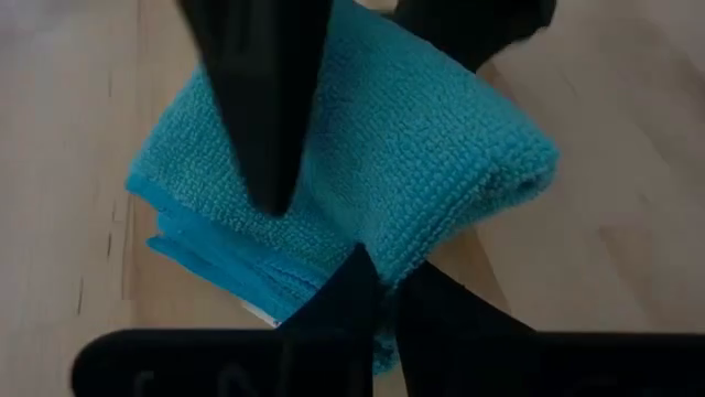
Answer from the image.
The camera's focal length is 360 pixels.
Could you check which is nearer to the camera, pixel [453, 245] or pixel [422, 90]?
pixel [422, 90]

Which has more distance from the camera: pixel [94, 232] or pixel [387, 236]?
pixel [94, 232]

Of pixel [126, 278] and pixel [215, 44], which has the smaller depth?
pixel [215, 44]

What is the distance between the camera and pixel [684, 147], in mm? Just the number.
161

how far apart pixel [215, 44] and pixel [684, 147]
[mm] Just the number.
199

